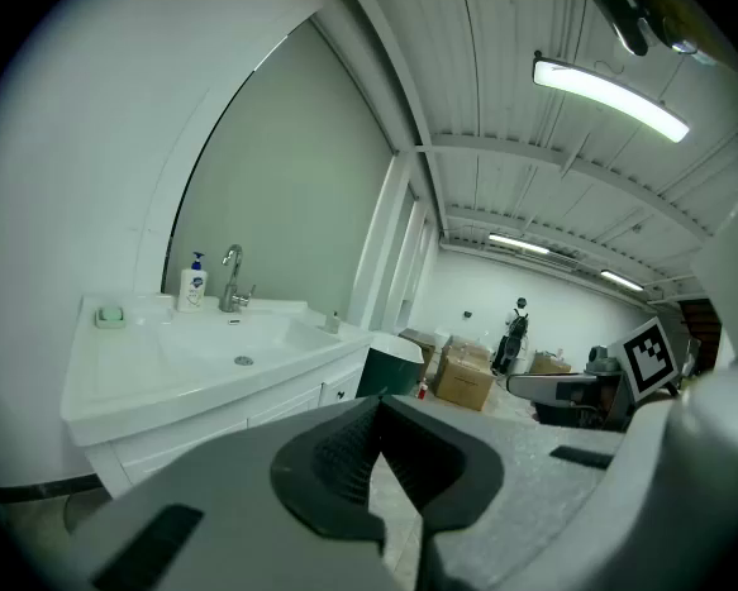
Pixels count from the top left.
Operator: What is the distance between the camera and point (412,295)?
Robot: 3.536 m
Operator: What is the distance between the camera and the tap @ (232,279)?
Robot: 0.669 m
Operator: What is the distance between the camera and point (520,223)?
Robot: 2.799 m
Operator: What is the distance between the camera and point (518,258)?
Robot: 3.745 m
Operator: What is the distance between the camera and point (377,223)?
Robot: 1.947 m
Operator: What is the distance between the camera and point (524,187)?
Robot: 2.013 m
